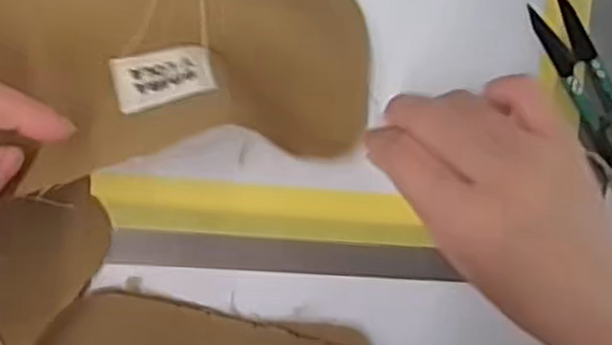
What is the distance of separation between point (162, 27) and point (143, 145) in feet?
0.161

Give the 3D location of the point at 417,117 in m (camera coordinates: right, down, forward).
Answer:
(0.045, -0.022, 0.323)

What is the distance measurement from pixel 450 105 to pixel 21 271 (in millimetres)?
194

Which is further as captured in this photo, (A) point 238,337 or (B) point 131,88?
(A) point 238,337

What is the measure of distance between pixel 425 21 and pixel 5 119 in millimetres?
193

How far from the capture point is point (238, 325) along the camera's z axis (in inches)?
14.84

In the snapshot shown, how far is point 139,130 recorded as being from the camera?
33.1 centimetres

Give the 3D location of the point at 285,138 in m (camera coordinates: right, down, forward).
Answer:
(-0.009, -0.015, 0.349)

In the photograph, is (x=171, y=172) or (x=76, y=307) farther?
(x=76, y=307)

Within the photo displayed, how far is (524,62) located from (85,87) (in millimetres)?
203

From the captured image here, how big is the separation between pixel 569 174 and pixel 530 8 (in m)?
0.110

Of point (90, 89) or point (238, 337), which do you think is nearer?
point (90, 89)

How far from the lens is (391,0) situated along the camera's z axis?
0.378 m

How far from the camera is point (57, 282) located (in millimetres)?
360

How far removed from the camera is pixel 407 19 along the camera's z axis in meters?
0.380

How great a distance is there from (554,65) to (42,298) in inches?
10.16

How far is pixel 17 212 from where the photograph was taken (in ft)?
1.154

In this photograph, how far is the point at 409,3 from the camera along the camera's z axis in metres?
0.379

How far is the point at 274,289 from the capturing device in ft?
1.279

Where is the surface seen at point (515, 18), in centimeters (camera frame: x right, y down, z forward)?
(10.1, -7.4, 38.4)

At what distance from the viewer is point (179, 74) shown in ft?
1.109
